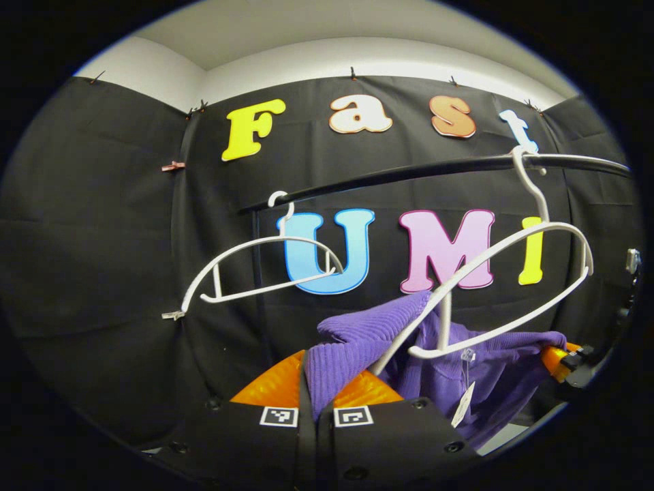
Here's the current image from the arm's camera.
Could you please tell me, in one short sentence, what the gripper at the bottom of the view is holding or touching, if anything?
It is holding a purple ribbed piece of clothing between its orange fingers.
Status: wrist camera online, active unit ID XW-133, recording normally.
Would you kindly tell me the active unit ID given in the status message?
XW-133
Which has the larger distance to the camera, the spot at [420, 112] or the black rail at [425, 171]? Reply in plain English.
The spot at [420, 112] sits farther back.
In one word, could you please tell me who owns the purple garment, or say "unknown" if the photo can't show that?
Unknown
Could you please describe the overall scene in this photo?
A wide-angle view shows two white hangers on a dark rail, with a purple garment in front of a black fabric backdrop. Colourful letters on the backdrop spell out "Fast UMI". At the bottom edge, a gripper with orange fingers and two black-and-white square markers is visible.
